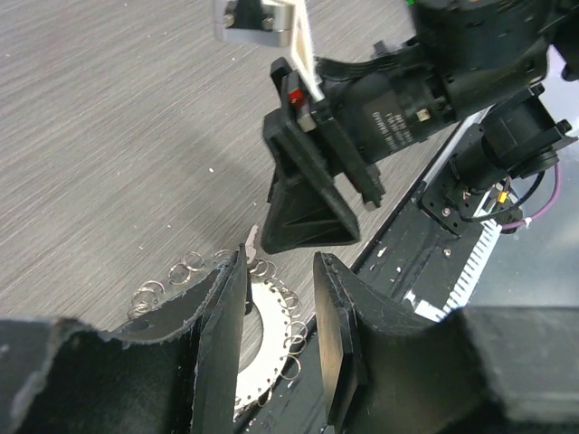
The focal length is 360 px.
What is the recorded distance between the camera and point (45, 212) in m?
0.333

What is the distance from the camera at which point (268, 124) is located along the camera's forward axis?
0.623ft

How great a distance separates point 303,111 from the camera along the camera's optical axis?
7.46 inches

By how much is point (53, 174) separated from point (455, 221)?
1.528ft

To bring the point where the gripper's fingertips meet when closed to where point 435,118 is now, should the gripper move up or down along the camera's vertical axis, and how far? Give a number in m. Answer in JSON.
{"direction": "up", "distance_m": 0.074}

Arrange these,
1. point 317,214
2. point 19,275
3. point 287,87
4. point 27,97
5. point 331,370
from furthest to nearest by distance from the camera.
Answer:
point 27,97, point 19,275, point 317,214, point 287,87, point 331,370

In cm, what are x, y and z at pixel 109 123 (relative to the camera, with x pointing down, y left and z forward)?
(-10.4, 19.8, 38.5)

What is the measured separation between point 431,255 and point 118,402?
439mm

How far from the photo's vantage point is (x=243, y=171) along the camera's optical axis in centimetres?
40.9

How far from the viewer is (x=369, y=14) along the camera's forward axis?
1.937 feet

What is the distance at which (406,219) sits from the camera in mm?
448

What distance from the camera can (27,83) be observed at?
0.376m

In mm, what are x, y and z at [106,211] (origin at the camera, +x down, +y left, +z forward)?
(-8, 182, 350)

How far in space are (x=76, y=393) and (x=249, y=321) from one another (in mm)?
327

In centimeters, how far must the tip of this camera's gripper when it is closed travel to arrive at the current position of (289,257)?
23.8

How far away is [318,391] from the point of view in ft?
1.120

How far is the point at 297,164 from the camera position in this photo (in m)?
0.194

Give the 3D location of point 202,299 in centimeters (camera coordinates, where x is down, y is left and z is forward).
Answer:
(2.1, 2.3, 9.1)

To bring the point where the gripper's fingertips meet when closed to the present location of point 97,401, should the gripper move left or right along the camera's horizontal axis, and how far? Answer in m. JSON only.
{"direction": "left", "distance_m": 0.017}

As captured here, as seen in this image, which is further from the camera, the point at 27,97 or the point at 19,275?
the point at 27,97

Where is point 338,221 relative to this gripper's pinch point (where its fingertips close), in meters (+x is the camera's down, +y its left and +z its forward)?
(-0.016, -0.035, 0.084)

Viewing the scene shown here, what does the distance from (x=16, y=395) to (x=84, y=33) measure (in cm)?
50.7

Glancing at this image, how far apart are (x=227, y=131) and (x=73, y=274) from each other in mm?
223

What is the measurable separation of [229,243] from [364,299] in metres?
0.294

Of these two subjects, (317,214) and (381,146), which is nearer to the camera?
(381,146)

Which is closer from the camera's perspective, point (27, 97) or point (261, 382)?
point (261, 382)

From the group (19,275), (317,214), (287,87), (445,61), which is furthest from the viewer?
(19,275)
